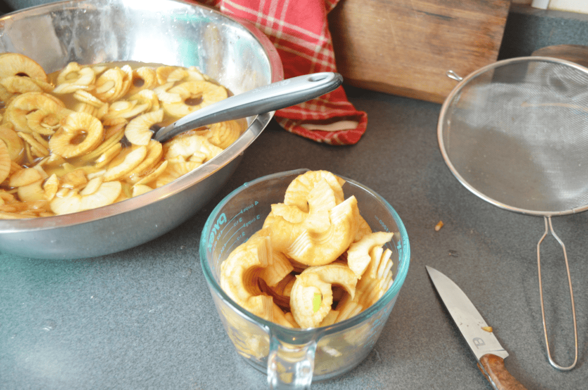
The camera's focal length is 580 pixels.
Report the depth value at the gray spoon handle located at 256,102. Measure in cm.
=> 51.0 centimeters.
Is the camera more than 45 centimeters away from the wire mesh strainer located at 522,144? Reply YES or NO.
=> YES.
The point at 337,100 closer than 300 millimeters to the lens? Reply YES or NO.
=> NO.
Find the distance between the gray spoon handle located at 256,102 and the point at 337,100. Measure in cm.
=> 22.5 centimeters.
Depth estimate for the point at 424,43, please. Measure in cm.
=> 67.9 centimeters.
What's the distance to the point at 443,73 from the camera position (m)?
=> 0.696 meters.
